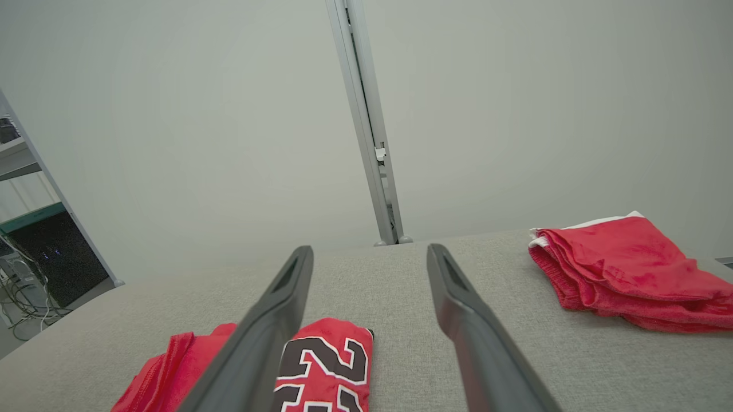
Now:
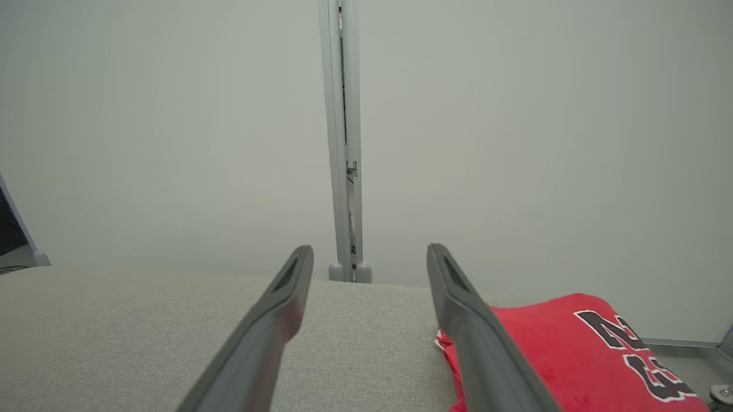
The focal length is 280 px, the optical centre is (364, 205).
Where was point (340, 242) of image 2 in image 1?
[380, 220]
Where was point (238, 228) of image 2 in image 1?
[288, 226]
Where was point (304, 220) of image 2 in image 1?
[345, 207]
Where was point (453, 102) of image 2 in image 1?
[462, 71]
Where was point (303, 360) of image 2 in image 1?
[378, 294]
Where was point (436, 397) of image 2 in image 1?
[497, 300]
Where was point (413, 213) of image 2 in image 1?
[443, 181]
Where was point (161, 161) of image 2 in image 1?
[214, 177]
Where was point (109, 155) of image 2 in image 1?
[168, 181]
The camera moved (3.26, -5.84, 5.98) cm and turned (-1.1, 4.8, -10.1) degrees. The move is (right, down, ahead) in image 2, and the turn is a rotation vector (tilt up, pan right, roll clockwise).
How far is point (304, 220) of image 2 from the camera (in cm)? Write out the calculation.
Same point in image 1: (345, 207)
Lens distortion: small
Corrected for the turn = (345, 207) rotated by (1.1, -4.8, 10.1) degrees = (322, 196)
Shift in y = 196 − 220 = -24 px
Pixels from centre = 196 − 205 = -9 px
Depth = (focal length × move down − pixels from centre × move ahead) / shift = (280 × (-5.84) − (-9) × 5.98) / (-24) = (-1635.2 − (-53.82)) / (-24) = -1581.38 / (-24) = 65.9 cm
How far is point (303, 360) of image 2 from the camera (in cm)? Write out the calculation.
Same point in image 1: (378, 294)
Lens distortion: small
Corrected for the turn = (378, 294) rotated by (1.1, -4.8, 10.1) degrees = (339, 287)
Shift in y = 287 − 360 = -73 px
Pixels from centre = 287 − 205 = 82 px
Depth = (focal length × move down − pixels from centre × move ahead) / shift = (280 × (-5.84) − 82 × 5.98) / (-73) = (-1635.2 − 490.36) / (-73) = -2125.56 / (-73) = 29.1 cm
